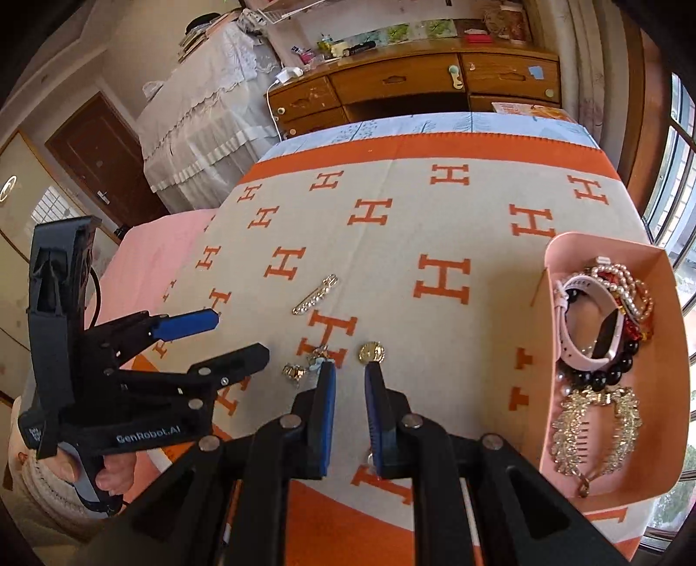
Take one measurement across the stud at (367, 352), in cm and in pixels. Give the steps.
Real span ≈ 2.1 cm
Opposite edges: (358, 354), (384, 351)
Apparent span = √((384 - 358)² + (354 - 351)²) = 26 px
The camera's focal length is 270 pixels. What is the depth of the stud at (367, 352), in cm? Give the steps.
Depth = focal length · real span / apparent span = 270 · 2.1 / 26 = 21.8 cm
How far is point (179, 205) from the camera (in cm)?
179.1
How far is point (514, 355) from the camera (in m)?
0.158
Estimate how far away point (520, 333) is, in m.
0.164
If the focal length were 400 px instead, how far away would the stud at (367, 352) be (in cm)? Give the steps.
Depth = focal length · real span / apparent span = 400 · 2.1 / 26 = 32.3 cm
